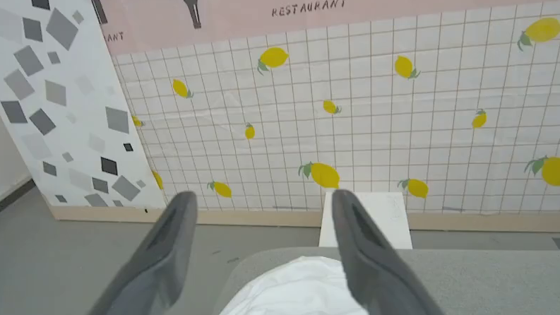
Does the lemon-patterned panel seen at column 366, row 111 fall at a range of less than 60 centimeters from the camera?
No.
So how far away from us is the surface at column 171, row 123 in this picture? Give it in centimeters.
About 101.9 centimeters.
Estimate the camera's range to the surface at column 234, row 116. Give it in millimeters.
About 977 millimeters.
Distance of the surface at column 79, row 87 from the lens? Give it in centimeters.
About 100.4 centimeters.
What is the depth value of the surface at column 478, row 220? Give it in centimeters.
About 100.8 centimeters.
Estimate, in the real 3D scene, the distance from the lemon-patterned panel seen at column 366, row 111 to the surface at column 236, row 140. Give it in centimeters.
About 36.9 centimeters.
